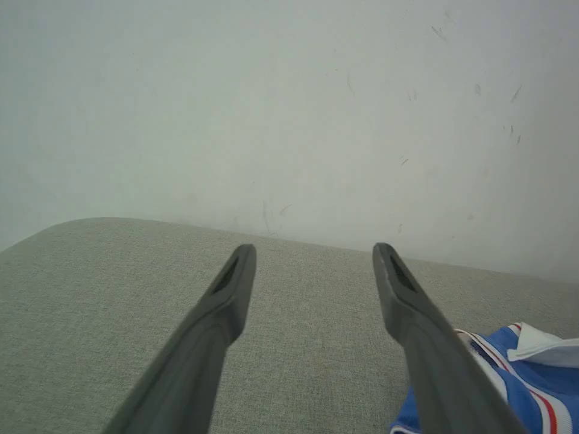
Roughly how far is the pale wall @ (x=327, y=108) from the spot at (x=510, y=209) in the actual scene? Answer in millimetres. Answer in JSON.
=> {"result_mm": 383}
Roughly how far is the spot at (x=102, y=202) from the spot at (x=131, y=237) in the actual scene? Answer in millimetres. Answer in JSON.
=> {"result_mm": 257}
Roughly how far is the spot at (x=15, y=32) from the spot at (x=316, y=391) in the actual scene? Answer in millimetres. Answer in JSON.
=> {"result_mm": 687}
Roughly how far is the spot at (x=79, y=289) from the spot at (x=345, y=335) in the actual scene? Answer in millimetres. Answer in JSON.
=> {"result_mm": 260}
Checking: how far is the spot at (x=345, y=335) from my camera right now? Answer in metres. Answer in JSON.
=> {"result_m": 0.273}
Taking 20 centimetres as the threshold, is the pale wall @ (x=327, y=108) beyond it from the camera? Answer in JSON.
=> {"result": true}
